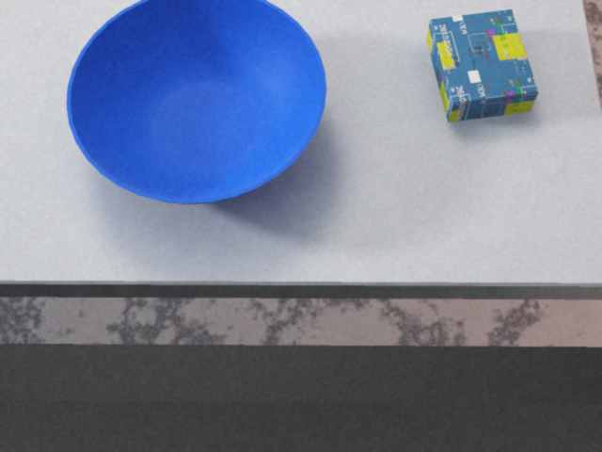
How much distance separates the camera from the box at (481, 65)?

64.3 cm

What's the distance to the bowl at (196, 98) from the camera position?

66.0 cm

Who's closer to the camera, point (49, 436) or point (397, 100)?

point (49, 436)

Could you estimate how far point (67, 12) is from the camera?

70.4 cm

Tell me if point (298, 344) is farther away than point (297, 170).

yes

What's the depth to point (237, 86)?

66.4 cm

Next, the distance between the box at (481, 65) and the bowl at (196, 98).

22.1 cm

